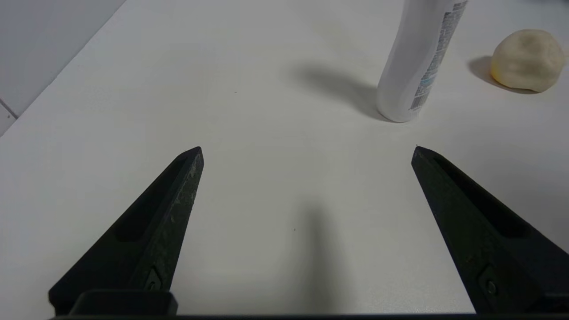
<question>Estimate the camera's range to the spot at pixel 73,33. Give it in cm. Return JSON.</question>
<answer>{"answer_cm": 40}</answer>
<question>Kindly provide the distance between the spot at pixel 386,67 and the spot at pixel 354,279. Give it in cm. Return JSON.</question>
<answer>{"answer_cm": 20}</answer>
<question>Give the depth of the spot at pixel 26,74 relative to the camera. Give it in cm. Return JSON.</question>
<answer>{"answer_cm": 33}</answer>
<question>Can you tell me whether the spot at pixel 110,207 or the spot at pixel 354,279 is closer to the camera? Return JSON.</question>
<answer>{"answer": "spot at pixel 354,279"}</answer>
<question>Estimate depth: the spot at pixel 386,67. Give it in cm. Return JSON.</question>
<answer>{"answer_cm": 28}</answer>
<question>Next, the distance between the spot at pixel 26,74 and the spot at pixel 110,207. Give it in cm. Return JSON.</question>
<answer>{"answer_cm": 23}</answer>
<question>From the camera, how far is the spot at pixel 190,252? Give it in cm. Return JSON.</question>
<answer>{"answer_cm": 22}</answer>
